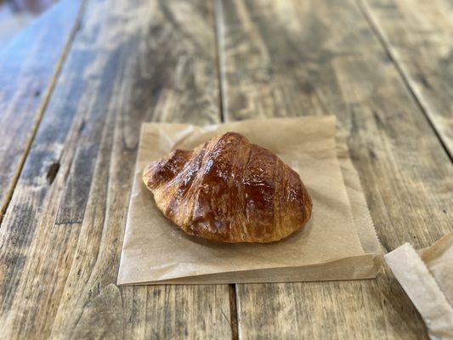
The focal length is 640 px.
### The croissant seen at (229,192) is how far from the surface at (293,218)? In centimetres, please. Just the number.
5.6

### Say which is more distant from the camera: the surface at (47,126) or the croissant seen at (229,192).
surface at (47,126)

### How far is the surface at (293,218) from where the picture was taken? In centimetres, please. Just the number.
52.1

